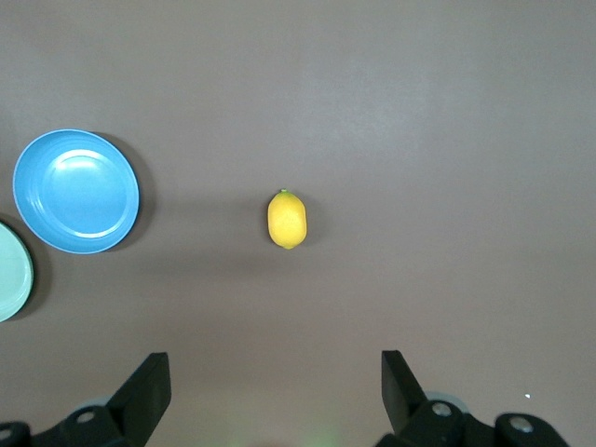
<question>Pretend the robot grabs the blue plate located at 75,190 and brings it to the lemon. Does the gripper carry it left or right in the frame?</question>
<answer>right</answer>
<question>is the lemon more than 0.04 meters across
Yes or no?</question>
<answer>yes</answer>
